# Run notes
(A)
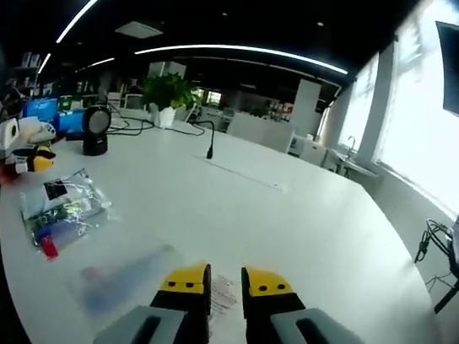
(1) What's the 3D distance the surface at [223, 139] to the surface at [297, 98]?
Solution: Around 4.49 meters
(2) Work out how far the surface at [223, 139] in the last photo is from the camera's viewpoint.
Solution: Around 0.94 meters
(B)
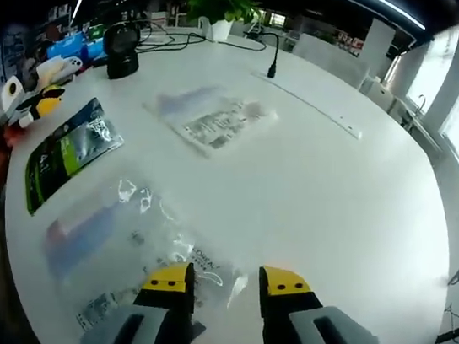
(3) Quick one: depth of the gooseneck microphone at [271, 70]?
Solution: Around 0.38 meters
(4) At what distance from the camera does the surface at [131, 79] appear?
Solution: Around 0.31 meters
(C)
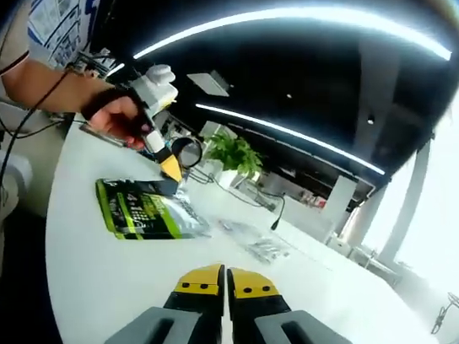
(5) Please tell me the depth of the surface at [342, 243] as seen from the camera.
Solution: Around 2.38 meters
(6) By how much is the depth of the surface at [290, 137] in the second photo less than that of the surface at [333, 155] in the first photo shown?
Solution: 1.95 meters
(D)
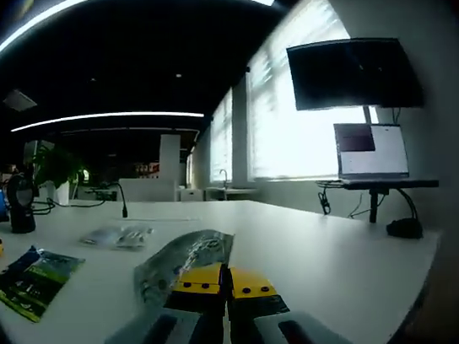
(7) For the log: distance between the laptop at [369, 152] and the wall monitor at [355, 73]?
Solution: Around 0.33 meters
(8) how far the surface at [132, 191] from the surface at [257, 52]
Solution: Around 2.41 meters
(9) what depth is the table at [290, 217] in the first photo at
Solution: Around 0.34 meters
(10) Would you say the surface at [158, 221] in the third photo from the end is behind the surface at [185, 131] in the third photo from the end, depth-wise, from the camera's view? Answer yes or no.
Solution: No
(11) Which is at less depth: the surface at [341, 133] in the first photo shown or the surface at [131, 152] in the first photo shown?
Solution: The surface at [131, 152] in the first photo shown
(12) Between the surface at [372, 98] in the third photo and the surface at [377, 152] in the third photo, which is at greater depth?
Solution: The surface at [377, 152] in the third photo
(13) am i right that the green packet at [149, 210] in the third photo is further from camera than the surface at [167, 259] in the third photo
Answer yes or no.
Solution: Yes
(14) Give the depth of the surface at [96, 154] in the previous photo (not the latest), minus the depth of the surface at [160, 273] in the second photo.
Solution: 0.22 meters
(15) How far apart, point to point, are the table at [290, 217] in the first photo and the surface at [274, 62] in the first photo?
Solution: Around 4.80 meters
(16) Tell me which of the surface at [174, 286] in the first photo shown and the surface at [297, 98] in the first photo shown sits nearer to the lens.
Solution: The surface at [174, 286] in the first photo shown
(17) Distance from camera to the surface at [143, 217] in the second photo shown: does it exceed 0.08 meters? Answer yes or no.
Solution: Yes
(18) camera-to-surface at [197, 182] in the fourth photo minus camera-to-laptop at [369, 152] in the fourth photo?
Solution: Around 4.16 meters
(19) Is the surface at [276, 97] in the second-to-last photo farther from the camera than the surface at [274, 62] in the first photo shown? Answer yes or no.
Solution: No
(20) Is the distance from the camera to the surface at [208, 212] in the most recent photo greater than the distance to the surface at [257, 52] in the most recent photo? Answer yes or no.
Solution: No
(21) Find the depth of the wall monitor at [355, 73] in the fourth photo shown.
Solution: Around 0.52 meters
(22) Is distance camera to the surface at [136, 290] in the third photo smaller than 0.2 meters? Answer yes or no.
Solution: Yes
